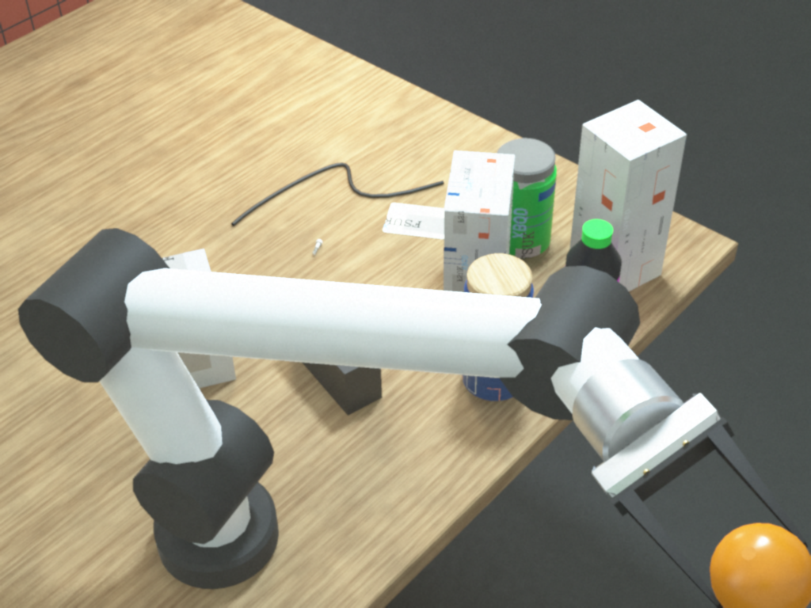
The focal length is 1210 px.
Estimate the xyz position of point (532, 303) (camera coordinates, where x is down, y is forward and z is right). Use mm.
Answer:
(0, 952, 100)

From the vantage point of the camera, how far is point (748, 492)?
2001 millimetres

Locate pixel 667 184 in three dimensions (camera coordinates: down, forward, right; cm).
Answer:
(-12.5, 126.7, 27.4)

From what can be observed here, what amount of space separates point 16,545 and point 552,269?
644 millimetres

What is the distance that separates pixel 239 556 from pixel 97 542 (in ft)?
0.489

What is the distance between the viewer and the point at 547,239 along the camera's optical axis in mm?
1387

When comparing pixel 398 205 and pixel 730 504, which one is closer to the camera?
pixel 398 205

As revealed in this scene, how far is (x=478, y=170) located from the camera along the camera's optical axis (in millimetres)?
1260

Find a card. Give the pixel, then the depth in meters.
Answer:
(415, 221), 1.443 meters

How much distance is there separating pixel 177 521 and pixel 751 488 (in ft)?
1.594

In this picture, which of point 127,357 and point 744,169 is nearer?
point 127,357

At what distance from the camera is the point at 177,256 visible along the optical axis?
1300mm

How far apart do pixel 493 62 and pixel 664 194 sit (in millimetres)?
1707

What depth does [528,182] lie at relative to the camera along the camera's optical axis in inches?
51.68

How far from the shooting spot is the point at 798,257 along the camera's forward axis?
2408mm

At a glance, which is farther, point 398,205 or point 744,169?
point 744,169

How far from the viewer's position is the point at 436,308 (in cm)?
94.0

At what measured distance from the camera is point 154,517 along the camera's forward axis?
1.053 m
